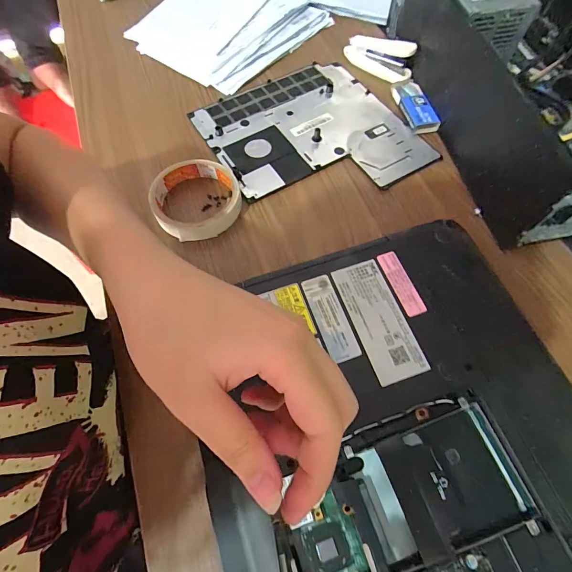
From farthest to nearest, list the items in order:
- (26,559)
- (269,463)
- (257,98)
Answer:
(257,98) → (26,559) → (269,463)

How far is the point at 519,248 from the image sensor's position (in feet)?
1.065

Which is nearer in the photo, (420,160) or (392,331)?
(392,331)

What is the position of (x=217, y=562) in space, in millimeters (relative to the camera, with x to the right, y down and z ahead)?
(-46, 187, 227)

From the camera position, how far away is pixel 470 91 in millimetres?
382

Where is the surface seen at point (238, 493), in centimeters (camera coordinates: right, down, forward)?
(-3.1, 13.5, 21.8)

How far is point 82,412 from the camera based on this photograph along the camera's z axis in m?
0.206

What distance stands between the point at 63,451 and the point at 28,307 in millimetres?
88

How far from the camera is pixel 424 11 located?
0.387m

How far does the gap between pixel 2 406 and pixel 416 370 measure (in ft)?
0.805

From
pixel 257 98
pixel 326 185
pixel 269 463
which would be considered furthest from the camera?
pixel 257 98

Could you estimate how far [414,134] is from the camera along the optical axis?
0.388m

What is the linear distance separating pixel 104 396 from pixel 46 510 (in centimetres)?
6.6

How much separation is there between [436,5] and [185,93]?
0.314 m

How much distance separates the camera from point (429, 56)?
396 millimetres

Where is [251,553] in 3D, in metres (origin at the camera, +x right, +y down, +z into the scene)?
(-0.021, 0.160, 0.200)

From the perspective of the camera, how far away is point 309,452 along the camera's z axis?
137mm

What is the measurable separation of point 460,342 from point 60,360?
10.62 inches

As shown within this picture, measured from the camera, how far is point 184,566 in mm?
224

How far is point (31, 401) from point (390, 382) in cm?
21.7

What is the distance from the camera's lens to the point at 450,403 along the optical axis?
23.6cm

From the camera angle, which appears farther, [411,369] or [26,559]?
[411,369]
